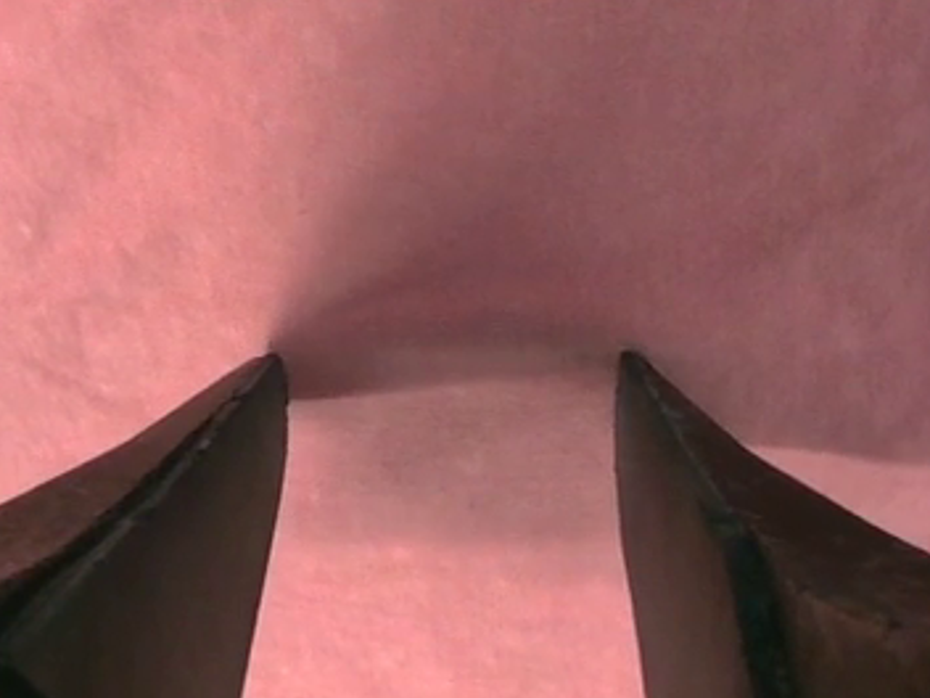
What's the approach distance from the fingertips to the cloth at pixel (437, 11)? No need to be exact. Spell it out. Answer: Two centimetres.
